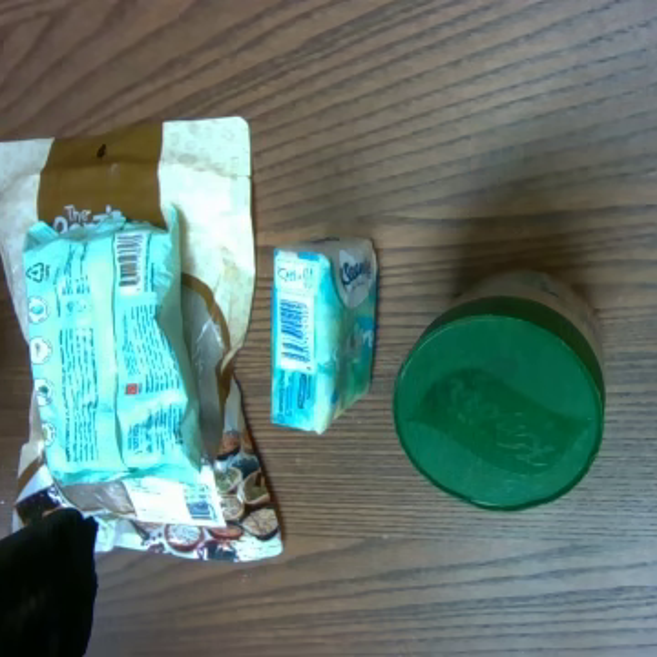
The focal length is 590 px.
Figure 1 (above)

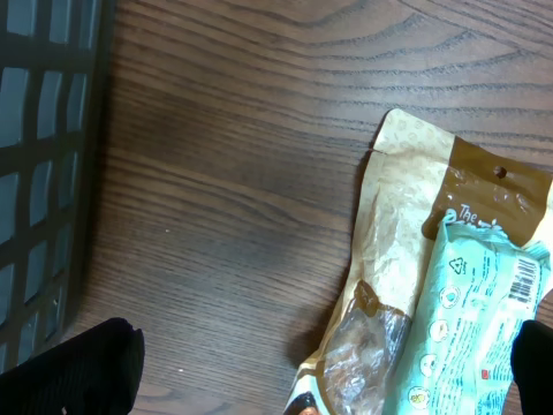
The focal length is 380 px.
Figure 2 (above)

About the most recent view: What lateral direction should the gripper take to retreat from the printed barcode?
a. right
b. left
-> b
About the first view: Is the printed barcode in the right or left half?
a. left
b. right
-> a
